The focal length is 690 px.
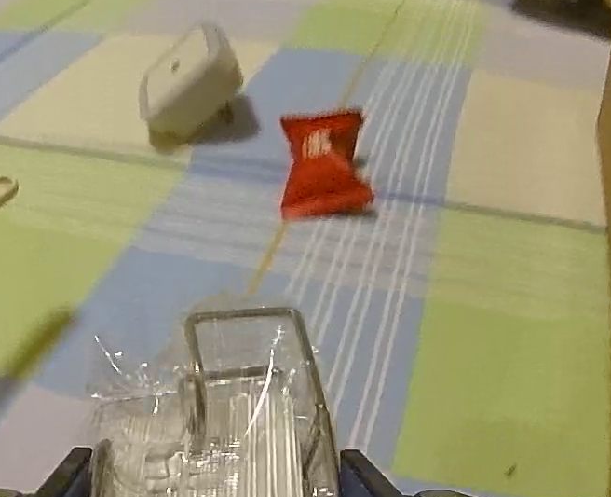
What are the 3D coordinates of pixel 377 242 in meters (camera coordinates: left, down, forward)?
(-0.035, -0.003, 0.338)

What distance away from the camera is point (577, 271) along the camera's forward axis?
324mm

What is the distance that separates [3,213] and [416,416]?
0.790 feet

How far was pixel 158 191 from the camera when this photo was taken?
368 millimetres

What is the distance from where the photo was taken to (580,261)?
0.331 m

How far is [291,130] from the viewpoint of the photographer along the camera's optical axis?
0.381 meters

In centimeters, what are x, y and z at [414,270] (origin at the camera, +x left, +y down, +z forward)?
(-5.1, 1.0, 32.1)

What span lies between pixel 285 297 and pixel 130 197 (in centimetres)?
11.4

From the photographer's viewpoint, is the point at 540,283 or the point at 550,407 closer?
the point at 550,407

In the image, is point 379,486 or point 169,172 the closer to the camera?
point 379,486

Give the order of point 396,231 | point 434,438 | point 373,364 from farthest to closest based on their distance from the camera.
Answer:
point 396,231
point 373,364
point 434,438

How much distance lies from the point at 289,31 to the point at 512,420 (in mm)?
389

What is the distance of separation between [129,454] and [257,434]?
0.089 feet

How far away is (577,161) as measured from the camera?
15.80 inches

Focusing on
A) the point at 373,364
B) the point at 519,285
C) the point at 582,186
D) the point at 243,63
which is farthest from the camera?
the point at 243,63

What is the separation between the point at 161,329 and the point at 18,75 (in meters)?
0.308

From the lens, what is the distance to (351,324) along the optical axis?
0.293m

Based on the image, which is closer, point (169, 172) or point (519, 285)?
point (519, 285)

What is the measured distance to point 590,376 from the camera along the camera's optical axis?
0.271m

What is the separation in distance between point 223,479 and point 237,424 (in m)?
0.013

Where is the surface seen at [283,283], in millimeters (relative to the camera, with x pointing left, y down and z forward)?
(10, 15, 313)

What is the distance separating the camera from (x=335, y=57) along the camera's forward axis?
0.505 meters

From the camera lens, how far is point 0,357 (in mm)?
269
